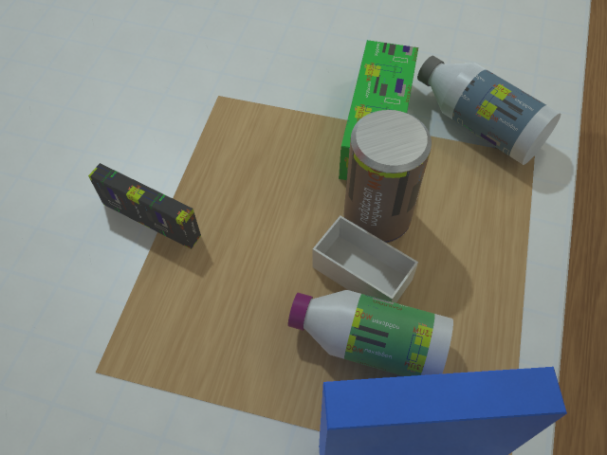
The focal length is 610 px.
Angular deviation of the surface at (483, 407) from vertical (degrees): 90 deg
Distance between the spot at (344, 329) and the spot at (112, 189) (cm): 25.2 centimeters
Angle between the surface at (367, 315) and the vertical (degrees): 87 deg
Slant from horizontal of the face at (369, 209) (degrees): 90 deg
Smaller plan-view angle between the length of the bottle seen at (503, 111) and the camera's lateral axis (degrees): 44 deg
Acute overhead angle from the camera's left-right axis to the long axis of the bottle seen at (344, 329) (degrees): 17 deg
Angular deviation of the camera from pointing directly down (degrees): 31 deg
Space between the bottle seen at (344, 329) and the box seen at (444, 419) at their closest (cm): 3.6 centimeters
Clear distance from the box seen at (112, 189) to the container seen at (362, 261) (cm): 11.3 centimeters
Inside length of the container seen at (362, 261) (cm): 7.9 centimeters
